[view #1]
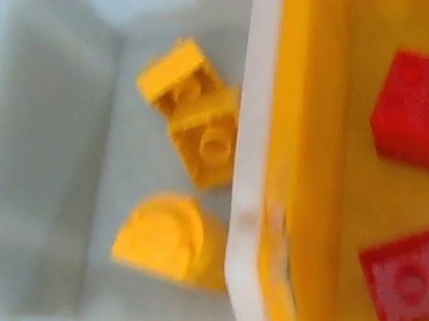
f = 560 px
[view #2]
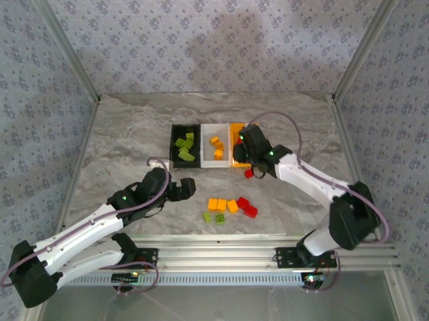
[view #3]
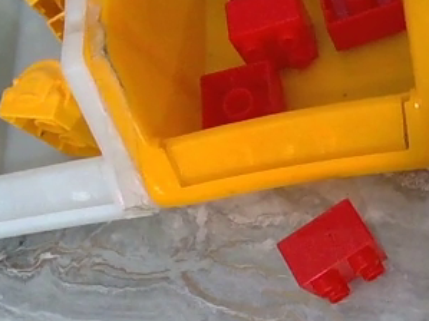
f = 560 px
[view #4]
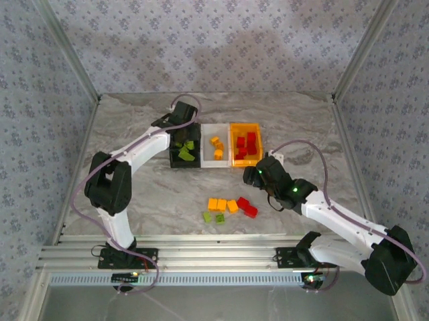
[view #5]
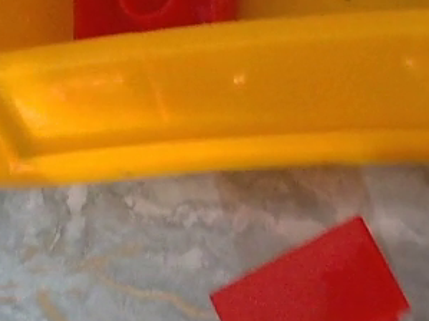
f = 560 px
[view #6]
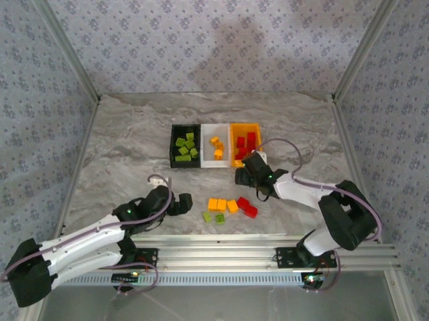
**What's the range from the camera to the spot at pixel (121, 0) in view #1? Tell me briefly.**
27.4 cm.

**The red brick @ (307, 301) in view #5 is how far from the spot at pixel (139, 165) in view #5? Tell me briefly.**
roughly 4.1 cm

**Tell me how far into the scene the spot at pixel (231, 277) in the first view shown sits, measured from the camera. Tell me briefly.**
Close to 16.6 cm.

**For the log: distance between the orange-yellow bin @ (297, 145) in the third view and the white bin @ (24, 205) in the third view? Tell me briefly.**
About 12.4 cm.

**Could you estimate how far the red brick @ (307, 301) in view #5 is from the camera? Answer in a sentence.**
I'd say 9.6 cm.

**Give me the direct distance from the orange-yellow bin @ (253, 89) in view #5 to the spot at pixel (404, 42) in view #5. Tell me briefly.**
About 2.6 cm.

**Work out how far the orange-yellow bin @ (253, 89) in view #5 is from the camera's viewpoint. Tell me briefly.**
Estimated at 9.9 cm.

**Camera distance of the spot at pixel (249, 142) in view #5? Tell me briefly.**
10.4 cm from the camera.

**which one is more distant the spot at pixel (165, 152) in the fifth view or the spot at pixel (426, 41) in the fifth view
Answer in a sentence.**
The spot at pixel (165, 152) in the fifth view lies farther out.

